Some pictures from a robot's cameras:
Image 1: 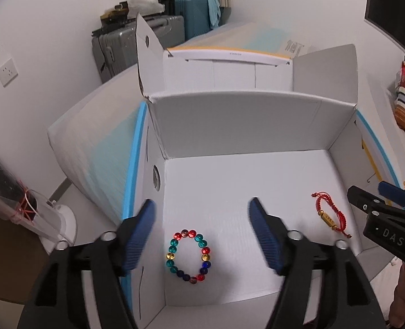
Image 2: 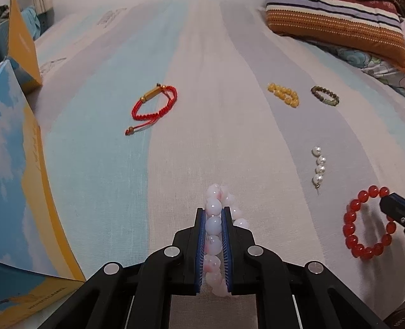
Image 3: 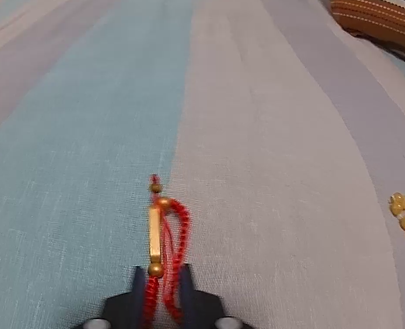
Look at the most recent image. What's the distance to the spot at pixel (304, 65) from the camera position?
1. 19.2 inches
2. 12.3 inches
2. 12.3 inches
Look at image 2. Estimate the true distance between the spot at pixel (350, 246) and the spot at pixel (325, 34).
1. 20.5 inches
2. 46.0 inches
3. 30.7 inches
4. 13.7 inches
3. 30.7 inches
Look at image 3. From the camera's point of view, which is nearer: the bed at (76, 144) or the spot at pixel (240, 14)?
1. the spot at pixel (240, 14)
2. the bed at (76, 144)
2. the bed at (76, 144)
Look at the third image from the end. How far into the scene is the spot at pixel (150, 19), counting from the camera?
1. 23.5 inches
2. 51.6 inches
1. 23.5 inches
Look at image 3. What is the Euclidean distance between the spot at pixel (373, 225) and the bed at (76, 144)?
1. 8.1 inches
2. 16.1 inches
1. 8.1 inches
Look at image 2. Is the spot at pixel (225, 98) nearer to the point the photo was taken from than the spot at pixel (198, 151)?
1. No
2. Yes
1. No
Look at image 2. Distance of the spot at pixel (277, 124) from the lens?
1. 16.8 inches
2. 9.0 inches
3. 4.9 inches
2. 9.0 inches
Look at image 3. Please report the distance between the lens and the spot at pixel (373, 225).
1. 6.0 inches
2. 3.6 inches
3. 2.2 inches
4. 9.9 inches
1. 6.0 inches
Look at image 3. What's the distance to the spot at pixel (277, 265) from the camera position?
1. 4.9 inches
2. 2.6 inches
1. 4.9 inches
